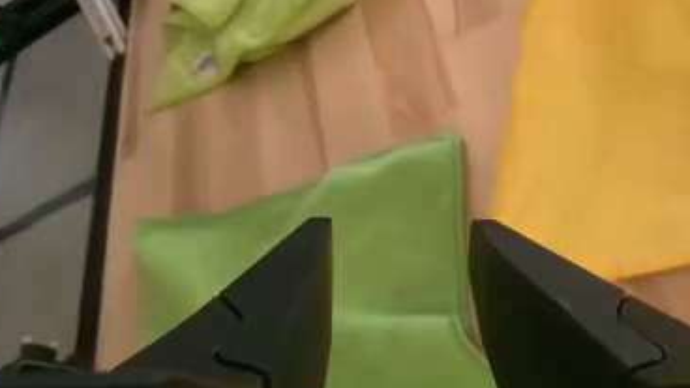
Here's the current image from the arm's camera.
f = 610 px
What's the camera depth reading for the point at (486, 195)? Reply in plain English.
From the viewpoint of this photo, the point at (486, 195) is 0.305 metres away.
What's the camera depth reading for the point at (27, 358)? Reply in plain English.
From the viewpoint of this photo, the point at (27, 358) is 0.363 metres away.
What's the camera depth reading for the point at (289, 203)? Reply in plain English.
From the viewpoint of this photo, the point at (289, 203) is 0.369 metres away.
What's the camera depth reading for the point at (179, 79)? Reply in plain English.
From the viewpoint of this photo, the point at (179, 79) is 0.474 metres away.
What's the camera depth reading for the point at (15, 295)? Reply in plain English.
From the viewpoint of this photo, the point at (15, 295) is 1.907 metres away.
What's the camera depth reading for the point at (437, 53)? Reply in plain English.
From the viewpoint of this photo, the point at (437, 53) is 0.360 metres away.
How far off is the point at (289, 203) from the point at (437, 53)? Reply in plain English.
A string stretched from the point at (437, 53) to the point at (289, 203) would measure 0.127 metres.
